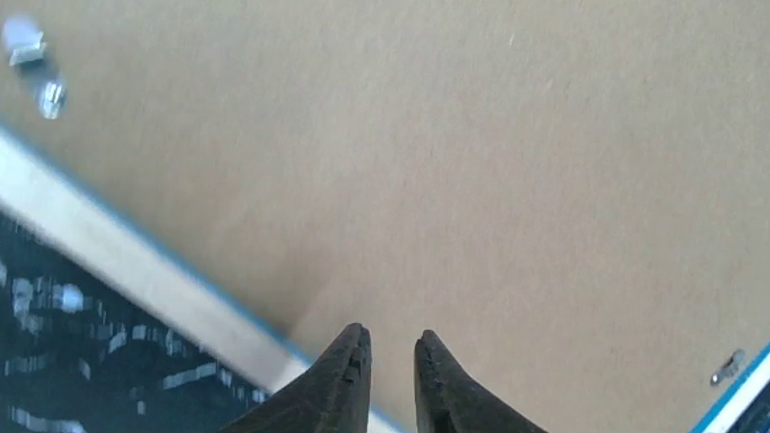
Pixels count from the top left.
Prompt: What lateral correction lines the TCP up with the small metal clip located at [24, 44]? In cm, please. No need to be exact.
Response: Left by 9 cm.

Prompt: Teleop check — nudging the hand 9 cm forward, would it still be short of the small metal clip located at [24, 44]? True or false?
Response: False.

